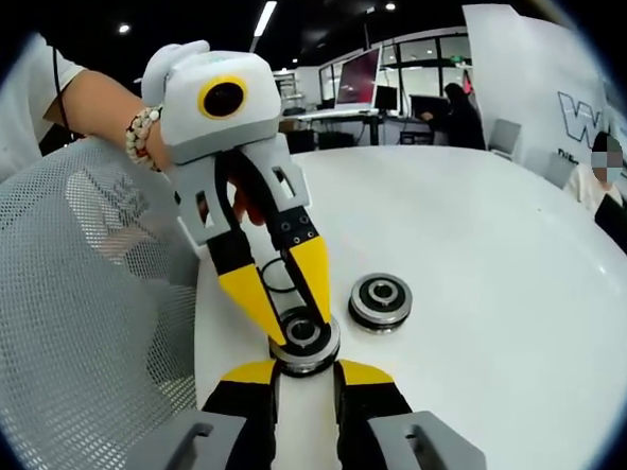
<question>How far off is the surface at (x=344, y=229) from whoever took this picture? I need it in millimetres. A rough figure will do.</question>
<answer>239 mm.</answer>
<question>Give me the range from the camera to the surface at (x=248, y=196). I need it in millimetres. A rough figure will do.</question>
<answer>156 mm.</answer>
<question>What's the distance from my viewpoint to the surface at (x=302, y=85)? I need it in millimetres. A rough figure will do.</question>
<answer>4534 mm.</answer>
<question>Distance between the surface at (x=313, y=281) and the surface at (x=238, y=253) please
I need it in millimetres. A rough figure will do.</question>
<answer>43 mm.</answer>
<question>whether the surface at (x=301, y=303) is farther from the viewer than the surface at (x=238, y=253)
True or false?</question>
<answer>True.</answer>
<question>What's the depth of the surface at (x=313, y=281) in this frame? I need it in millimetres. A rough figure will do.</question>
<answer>120 mm.</answer>
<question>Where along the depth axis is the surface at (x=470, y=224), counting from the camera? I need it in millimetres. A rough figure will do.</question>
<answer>241 mm.</answer>
